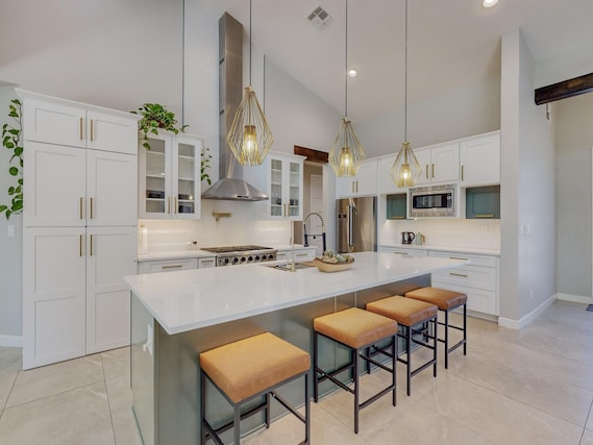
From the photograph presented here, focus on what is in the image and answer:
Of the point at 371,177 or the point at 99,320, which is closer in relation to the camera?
the point at 99,320

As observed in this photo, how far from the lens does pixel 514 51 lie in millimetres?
3542

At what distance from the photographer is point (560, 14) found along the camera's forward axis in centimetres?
326

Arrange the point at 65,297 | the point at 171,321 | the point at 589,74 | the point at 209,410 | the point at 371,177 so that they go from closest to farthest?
the point at 171,321
the point at 209,410
the point at 65,297
the point at 589,74
the point at 371,177

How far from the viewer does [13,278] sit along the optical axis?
10.2 feet

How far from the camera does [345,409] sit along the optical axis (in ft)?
6.83

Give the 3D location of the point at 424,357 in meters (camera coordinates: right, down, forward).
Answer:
(1.26, 1.33, 2.85)

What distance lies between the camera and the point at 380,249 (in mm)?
5264

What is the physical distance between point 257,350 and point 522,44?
4.67 meters

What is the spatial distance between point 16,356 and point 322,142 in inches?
211

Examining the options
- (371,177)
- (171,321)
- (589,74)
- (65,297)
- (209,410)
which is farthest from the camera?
(371,177)

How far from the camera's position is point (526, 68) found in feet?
12.3

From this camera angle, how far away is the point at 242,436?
5.85 ft

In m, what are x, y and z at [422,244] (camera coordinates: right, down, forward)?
(2.22, 0.38, 5.11)

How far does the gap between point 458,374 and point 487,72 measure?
414 centimetres

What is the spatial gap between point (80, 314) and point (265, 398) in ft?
7.21

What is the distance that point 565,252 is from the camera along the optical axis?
4932 millimetres

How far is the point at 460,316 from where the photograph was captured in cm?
411

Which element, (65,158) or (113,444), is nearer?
(113,444)

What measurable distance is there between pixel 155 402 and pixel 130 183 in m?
2.43

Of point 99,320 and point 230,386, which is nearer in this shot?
point 230,386

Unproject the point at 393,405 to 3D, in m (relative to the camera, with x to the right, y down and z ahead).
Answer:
(0.71, 1.34, 2.12)

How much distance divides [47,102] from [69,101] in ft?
0.57
